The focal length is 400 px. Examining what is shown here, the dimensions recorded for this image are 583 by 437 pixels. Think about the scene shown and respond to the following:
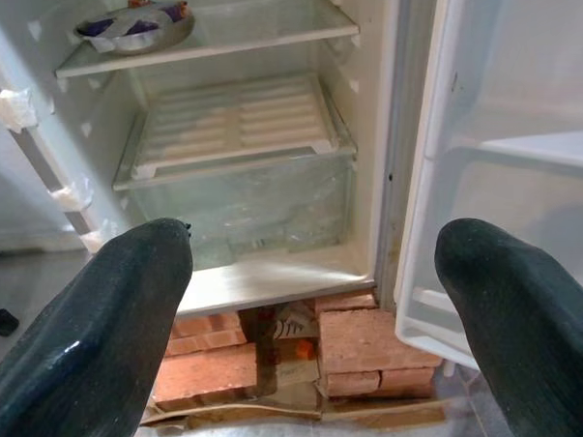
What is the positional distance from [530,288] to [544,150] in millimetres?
317

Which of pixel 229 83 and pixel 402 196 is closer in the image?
pixel 402 196

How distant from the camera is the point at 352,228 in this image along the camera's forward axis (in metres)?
0.73

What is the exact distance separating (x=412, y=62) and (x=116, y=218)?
45.5 centimetres

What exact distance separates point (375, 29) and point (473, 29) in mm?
170

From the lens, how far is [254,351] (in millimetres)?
811

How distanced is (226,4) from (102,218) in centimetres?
32.4

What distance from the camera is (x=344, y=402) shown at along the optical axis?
29.61 inches

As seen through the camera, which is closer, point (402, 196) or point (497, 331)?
point (497, 331)

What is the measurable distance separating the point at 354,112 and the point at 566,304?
0.55m

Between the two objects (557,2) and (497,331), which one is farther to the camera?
(557,2)

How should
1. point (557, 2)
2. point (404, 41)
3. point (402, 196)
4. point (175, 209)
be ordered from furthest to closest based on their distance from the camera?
point (175, 209) > point (402, 196) > point (404, 41) > point (557, 2)

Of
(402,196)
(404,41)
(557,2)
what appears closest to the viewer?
(557,2)

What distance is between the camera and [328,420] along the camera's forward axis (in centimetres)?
74.8

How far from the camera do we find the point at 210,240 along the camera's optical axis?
713 mm

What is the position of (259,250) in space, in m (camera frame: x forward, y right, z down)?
(0.754, -0.061, 0.062)

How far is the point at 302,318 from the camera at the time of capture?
921 mm

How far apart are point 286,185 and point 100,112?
0.30 meters

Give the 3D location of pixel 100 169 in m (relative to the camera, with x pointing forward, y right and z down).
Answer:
(0.556, -0.271, -0.069)

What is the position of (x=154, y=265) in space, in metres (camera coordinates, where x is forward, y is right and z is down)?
(0.076, -0.026, 0.009)

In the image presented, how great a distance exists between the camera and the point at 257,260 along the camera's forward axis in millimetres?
753

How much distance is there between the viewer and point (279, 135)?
0.61 meters

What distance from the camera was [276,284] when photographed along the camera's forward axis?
2.359 feet
